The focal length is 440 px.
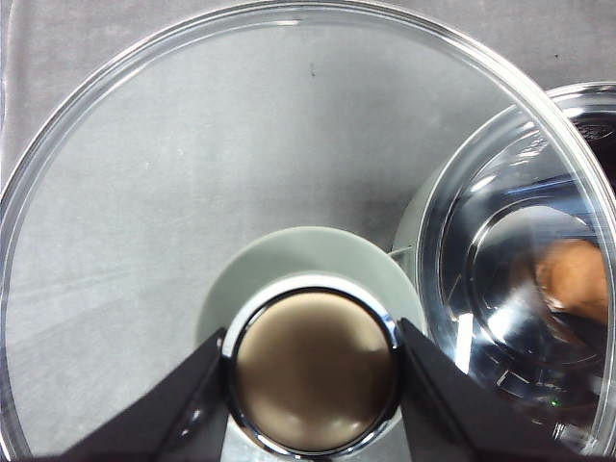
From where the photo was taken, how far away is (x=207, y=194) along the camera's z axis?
43.6cm

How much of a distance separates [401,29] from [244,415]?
0.443 feet

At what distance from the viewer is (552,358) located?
0.346 meters

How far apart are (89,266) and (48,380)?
113 mm

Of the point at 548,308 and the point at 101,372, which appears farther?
the point at 101,372

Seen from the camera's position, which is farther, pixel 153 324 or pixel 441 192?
pixel 153 324

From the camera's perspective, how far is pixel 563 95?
0.269m

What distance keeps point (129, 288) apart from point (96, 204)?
0.094 m

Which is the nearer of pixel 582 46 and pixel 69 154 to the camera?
pixel 582 46

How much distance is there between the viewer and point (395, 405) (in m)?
0.096

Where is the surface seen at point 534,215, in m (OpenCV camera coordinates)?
(0.178, -0.013, 0.366)

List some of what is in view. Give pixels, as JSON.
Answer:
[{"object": "glass lid", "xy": [240, 144]}]

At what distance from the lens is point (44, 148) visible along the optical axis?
0.149 meters

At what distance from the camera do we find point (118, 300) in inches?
16.72

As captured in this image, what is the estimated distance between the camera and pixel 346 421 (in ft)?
0.252

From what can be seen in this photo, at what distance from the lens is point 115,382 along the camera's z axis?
0.411m

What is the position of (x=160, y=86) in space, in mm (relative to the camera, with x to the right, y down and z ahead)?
(-168, -152, 461)

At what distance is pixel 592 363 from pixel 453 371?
1.050ft
